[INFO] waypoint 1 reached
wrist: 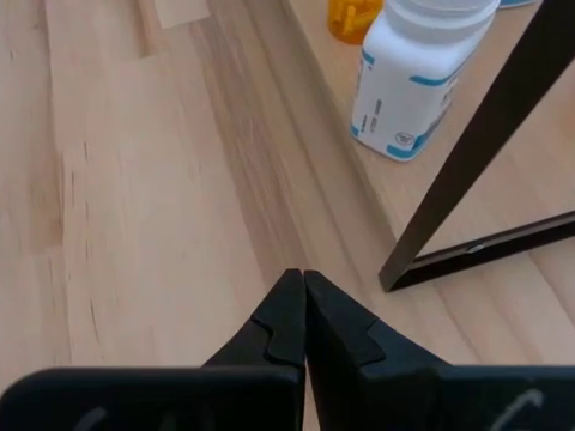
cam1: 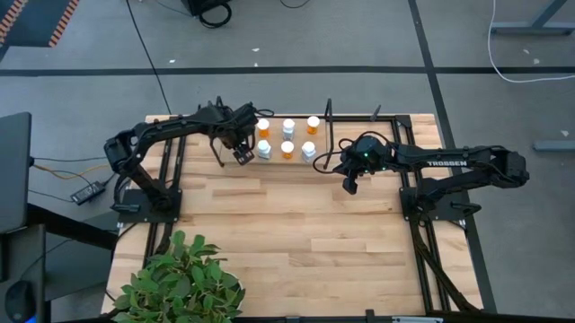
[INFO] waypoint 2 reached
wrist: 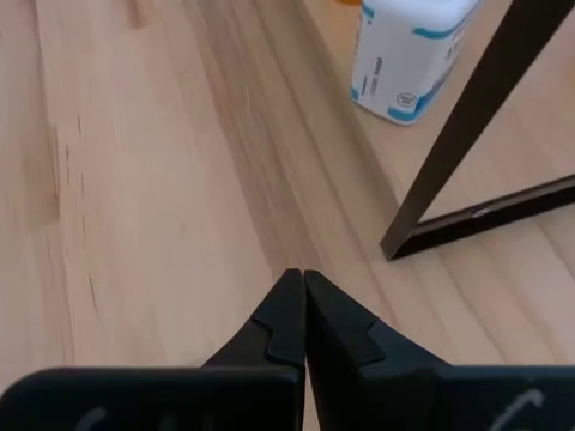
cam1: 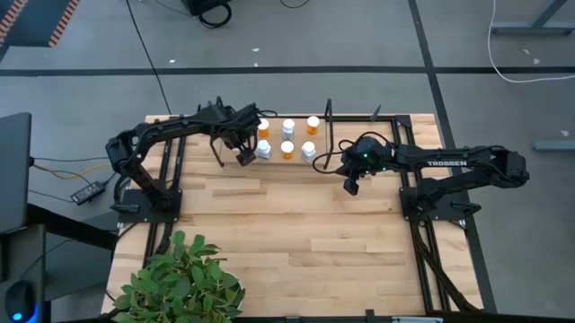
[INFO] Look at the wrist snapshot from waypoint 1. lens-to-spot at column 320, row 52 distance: 23.3 centimetres
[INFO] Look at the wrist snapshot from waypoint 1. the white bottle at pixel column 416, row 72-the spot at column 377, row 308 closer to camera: the white bottle at pixel column 416, row 72
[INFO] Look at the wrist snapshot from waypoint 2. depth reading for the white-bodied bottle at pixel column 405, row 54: 14.9 centimetres
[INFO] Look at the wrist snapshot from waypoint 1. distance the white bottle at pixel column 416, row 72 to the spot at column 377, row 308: 12.2 centimetres
